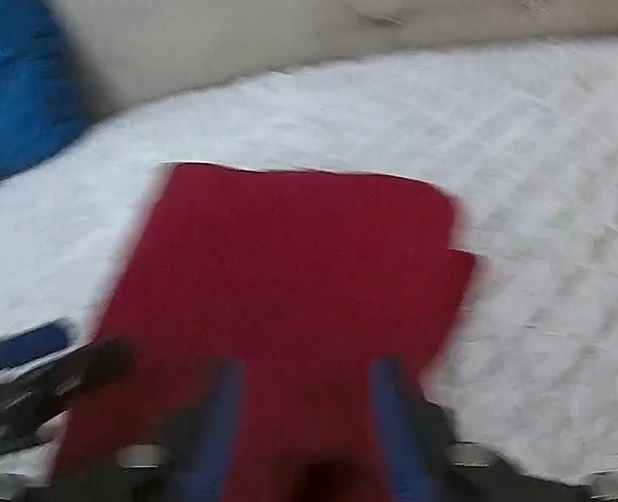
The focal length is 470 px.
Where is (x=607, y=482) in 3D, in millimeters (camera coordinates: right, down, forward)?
(58, 45, 68)

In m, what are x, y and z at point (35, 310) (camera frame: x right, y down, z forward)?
(-0.264, 0.059, 0.389)

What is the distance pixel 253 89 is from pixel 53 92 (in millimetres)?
374

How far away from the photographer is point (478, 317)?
223 mm

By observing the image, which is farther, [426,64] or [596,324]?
[426,64]

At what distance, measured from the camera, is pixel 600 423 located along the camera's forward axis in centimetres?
16.0

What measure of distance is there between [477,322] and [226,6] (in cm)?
44.4

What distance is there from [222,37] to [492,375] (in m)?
0.479

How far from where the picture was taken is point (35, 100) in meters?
0.612

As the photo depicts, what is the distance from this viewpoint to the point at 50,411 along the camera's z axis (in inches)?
6.47

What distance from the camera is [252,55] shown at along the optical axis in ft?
1.667

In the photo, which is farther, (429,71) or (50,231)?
(50,231)

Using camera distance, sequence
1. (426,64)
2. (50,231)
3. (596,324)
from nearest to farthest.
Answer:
(596,324) → (426,64) → (50,231)

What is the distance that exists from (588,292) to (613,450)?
0.276ft

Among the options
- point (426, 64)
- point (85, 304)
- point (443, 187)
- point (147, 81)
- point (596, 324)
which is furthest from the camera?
point (147, 81)

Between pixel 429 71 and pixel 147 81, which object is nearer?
pixel 429 71

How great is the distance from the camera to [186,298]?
10.75 inches

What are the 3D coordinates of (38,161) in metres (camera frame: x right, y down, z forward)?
(-0.433, -0.143, 0.641)

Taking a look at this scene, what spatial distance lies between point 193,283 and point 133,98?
0.484 metres

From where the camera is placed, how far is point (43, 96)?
619mm

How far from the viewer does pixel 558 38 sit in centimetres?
36.8

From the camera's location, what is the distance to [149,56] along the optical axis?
0.572m

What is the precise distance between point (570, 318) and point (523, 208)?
81mm
